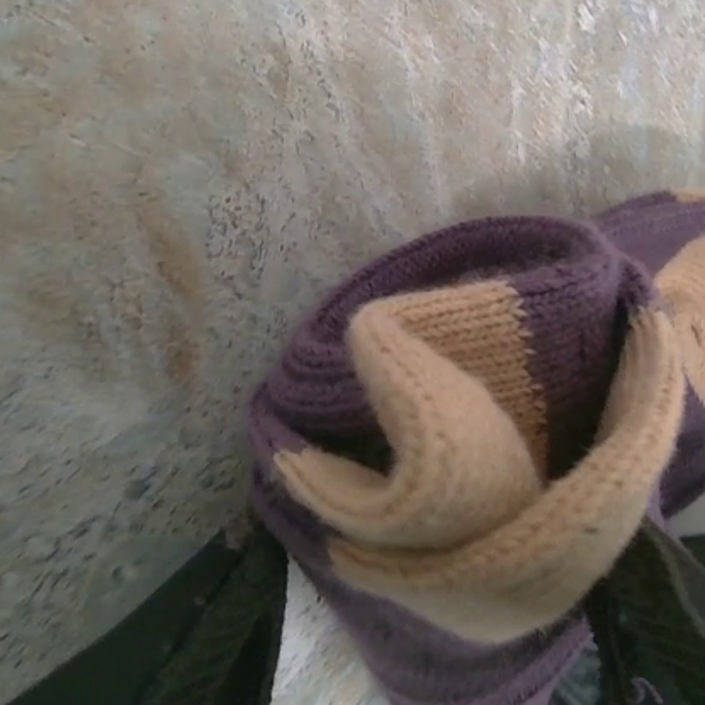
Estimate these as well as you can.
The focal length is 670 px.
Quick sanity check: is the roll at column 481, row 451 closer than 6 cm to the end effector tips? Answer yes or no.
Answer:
yes
